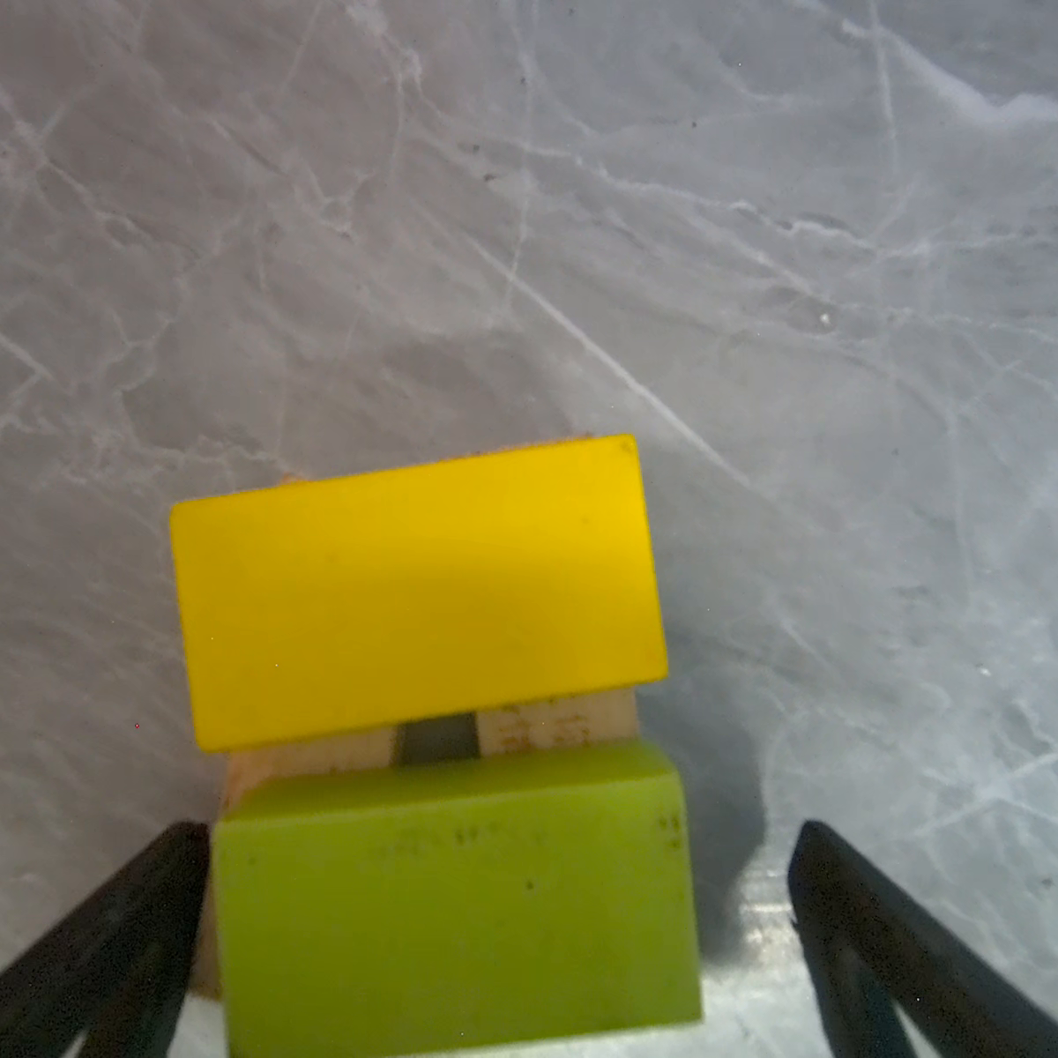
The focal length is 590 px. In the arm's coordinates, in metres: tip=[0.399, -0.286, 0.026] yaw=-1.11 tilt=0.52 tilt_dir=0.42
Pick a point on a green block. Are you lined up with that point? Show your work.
Green block: pixel (465, 901)
Where the gripper would land: (496, 862)
Offset right in the image: about -0.004 m
Offset up in the image: about 0.004 m
Image right, in the arm's axes = (cos(yaw), sin(yaw)) = (cos(-1.11), sin(-1.11)) = (0.445, -0.896)
Image up, in the arm's axes = (-sin(yaw), cos(yaw)) = (0.896, 0.445)
Move = offset right * image right + offset up * image up = -0.004 * (0.445, -0.896) + 0.004 * (0.896, 0.445) = (0.002, 0.005) m
New position = tip + move = (0.399, -0.286) + (0.002, 0.005) = (0.401, -0.281) m
Length of the move = sqrt(0.002^2 + 0.005^2) = 0.005 m
Lined up (within 0.02 m)? 0.005 < 0.02, so yes
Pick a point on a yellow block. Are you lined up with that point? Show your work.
Yellow block: pixel (454, 585)
Where the gripper would land: (496, 862)
Offset right in the image: about -0.006 m
Offset up in the image: about 0.042 m
Image right, in the arm's axes = (cos(yaw), sin(yaw)) = (cos(-1.11), sin(-1.11)) = (0.445, -0.896)
Image up, in the arm's axes = (-sin(yaw), cos(yaw)) = (0.896, 0.445)
Move = offset right * image right + offset up * image up = -0.006 * (0.445, -0.896) + 0.042 * (0.896, 0.445) = (0.035, 0.024) m
New position = tip + move = (0.399, -0.286) + (0.035, 0.024) = (0.434, -0.262) m
Length of the move = sqrt(0.035^2 + 0.024^2) = 0.042 m
Lined up (within 0.02 m)? 0.042 >= 0.02, so no
